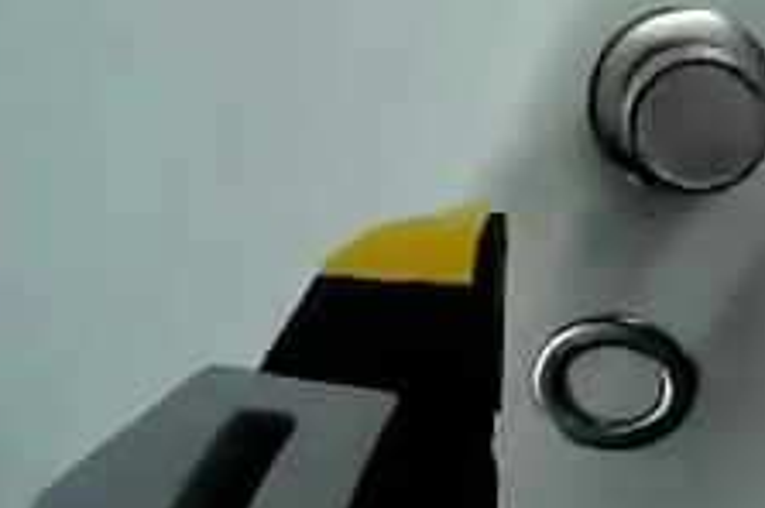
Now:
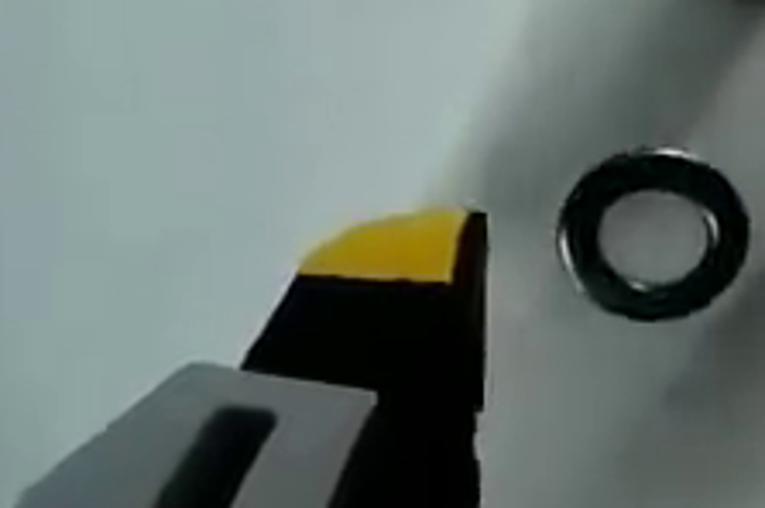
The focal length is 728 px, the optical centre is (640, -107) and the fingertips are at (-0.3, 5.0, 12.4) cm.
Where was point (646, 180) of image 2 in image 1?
[606, 341]
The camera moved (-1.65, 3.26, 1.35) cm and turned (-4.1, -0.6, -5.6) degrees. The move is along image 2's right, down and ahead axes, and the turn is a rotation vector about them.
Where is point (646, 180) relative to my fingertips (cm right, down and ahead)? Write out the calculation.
In image 1: (606, 341)
Lens distortion: too large to triangulate
Depth ≈ 13.2 cm
Right of the camera ≈ 0.1 cm
Down from the camera ≈ 5.5 cm
From the fingertips = (right, down, depth) − fingertips = (0.1, 5.5, 13.2) − (-0.3, 5.0, 12.4) = (0.4, 0.5, 0.8) cm
If I closed now, would that point be between the fingertips? maybe
